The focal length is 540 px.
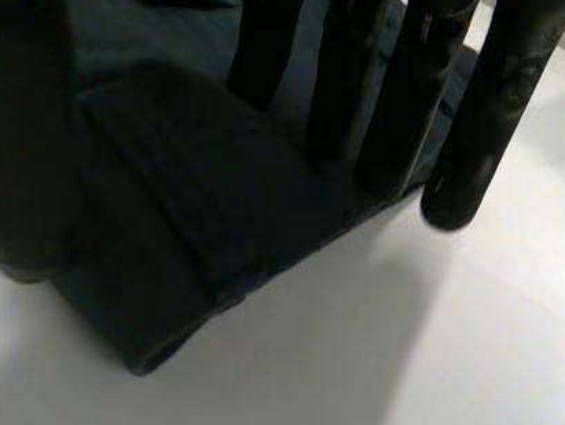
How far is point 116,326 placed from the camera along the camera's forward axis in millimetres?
110

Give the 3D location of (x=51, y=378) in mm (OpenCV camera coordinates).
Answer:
(-46, 33, 104)

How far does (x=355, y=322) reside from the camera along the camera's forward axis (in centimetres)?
15.0

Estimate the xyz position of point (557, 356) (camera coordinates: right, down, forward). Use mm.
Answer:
(90, 47, 175)

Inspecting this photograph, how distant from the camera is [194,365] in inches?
4.70

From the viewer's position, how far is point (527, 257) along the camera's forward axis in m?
0.217

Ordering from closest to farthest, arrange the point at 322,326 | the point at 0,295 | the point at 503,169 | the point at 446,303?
1. the point at 0,295
2. the point at 322,326
3. the point at 446,303
4. the point at 503,169

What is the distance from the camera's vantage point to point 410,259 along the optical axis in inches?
7.22

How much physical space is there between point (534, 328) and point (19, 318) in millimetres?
158

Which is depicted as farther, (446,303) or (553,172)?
(553,172)

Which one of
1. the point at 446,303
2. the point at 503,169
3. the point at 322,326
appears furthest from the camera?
the point at 503,169

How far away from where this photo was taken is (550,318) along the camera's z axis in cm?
19.1

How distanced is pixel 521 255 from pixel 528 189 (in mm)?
64

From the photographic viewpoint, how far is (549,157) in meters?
0.315

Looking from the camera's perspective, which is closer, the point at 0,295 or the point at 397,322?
the point at 0,295

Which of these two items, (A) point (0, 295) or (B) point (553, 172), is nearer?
(A) point (0, 295)

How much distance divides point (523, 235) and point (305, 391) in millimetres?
145

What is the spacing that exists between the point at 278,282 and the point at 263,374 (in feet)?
0.100

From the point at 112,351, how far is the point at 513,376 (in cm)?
11.6

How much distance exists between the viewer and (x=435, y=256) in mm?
191

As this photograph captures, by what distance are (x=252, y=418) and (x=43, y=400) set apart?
4.3 cm

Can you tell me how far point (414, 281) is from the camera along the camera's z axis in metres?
0.175

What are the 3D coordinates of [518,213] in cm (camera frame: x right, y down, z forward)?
(10.6, 0.1, 24.4)
